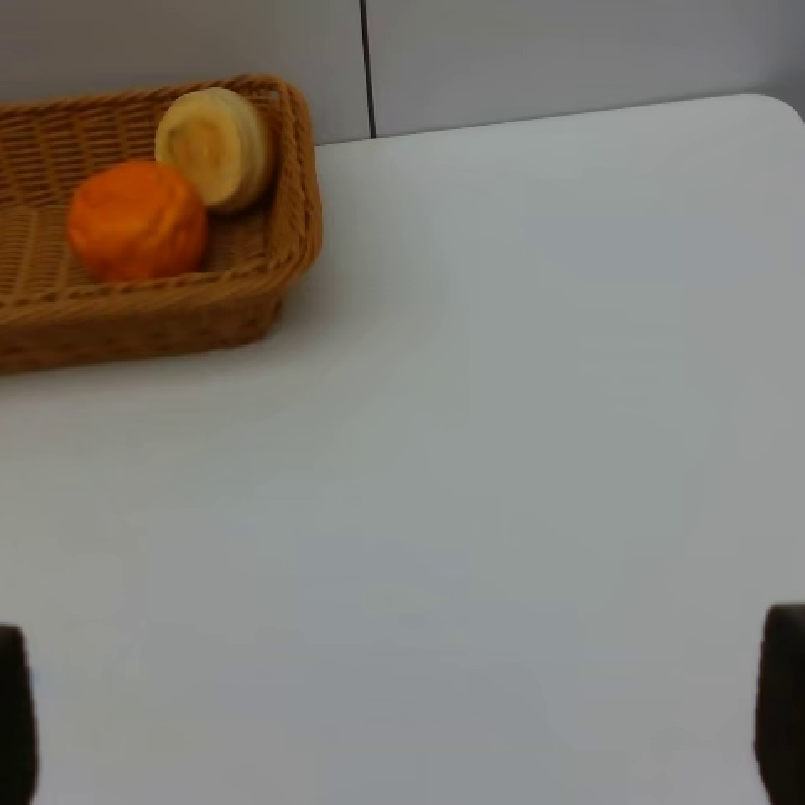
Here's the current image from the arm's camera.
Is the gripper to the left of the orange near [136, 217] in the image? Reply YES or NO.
NO

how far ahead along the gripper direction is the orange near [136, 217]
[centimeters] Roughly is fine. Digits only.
43

